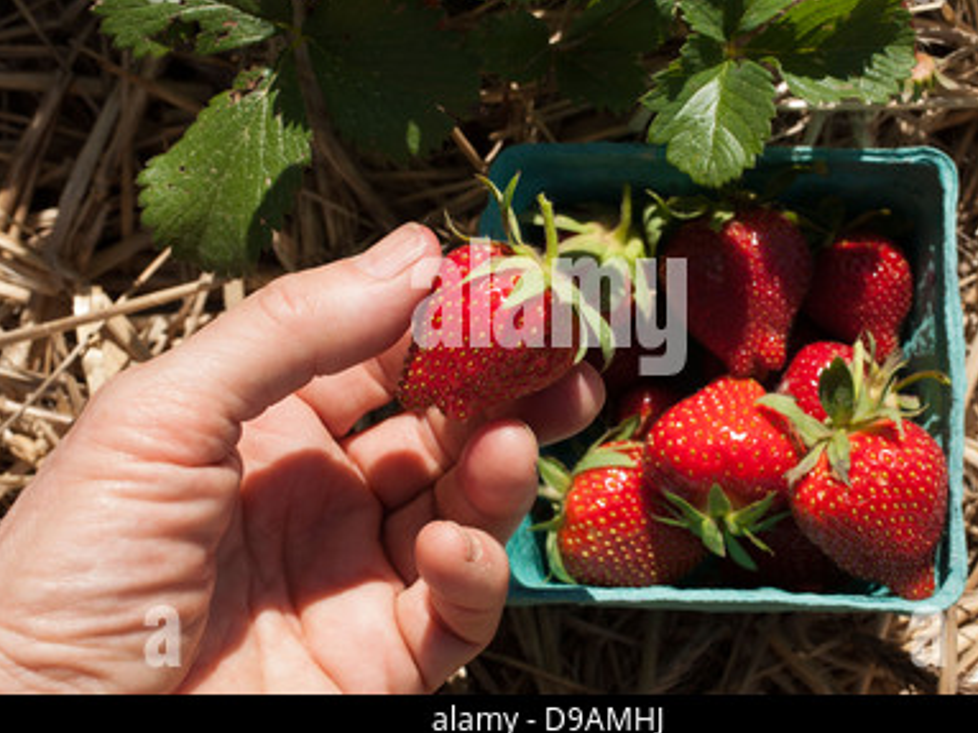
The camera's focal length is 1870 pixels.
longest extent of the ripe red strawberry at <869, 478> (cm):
6.3
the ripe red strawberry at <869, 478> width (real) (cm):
4.1
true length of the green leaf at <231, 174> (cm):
5.8
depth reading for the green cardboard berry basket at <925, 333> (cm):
52.6
